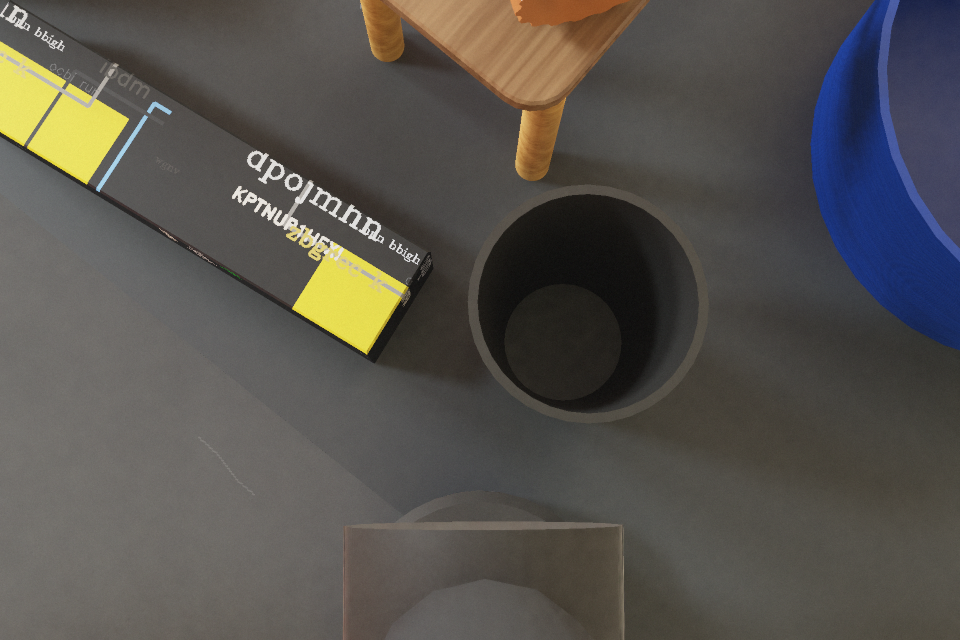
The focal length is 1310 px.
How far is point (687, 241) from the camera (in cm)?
40.1
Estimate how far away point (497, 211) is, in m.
0.518
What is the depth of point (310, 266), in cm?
47.6
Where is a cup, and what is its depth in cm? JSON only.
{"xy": [588, 303], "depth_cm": 51.0}
